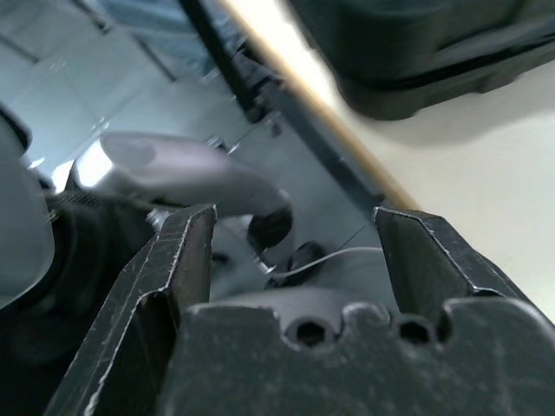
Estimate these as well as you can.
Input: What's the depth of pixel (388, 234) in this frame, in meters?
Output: approx. 0.099 meters
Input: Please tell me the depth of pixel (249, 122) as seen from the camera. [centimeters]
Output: approx. 104.8 centimeters
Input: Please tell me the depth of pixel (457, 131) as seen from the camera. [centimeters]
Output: approx. 21.4 centimeters
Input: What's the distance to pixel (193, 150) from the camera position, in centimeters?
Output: approx. 42.5 centimeters
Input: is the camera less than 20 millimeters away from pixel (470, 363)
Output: no
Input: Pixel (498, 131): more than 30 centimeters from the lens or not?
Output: no
